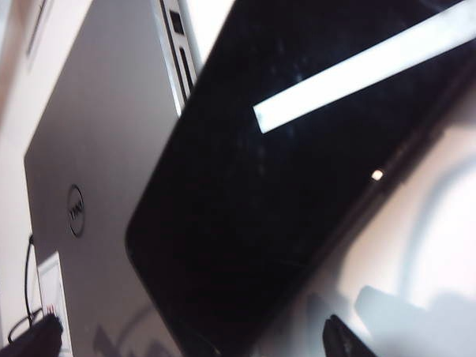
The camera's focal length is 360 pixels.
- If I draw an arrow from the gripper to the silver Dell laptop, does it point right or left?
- left
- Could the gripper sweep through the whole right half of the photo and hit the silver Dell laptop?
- no
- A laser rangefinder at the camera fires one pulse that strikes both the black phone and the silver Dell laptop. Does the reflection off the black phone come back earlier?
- yes
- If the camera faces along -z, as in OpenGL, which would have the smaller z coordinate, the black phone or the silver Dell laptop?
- the silver Dell laptop
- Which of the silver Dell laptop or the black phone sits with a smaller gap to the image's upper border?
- the silver Dell laptop
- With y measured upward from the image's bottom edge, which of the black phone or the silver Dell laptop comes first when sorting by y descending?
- the silver Dell laptop
